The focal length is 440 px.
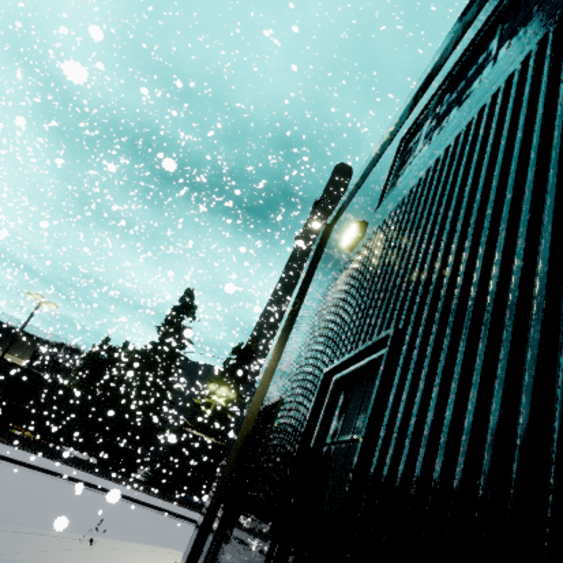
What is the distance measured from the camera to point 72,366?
170ft

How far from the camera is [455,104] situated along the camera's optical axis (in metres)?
4.94

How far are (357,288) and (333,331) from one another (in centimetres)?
61

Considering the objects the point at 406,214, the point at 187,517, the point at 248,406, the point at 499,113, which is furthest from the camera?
the point at 187,517

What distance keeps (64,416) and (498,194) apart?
117ft

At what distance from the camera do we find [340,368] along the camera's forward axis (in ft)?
13.4

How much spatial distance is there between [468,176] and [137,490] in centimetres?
3209

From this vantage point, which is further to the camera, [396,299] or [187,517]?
[187,517]

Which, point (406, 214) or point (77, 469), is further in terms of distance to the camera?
point (77, 469)

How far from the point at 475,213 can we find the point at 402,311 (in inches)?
33.9

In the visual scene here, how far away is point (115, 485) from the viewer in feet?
83.8

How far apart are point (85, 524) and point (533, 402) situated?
14719 mm

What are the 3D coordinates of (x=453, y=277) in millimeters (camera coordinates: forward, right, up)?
(2558, 1045, 23)

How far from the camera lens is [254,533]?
14.3 ft

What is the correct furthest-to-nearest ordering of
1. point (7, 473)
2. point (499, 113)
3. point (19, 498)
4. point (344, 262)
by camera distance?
1. point (7, 473)
2. point (19, 498)
3. point (344, 262)
4. point (499, 113)

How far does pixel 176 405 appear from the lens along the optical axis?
49.6m

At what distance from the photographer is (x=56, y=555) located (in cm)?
768

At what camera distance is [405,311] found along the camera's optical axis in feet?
10.1

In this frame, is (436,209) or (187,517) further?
(187,517)

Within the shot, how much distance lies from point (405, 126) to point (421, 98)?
1.49ft

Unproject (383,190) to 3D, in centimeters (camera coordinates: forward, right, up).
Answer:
(614, 148, 130)

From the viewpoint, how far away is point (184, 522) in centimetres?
2347

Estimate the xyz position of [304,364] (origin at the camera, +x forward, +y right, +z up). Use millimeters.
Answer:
(5827, 339, -1120)
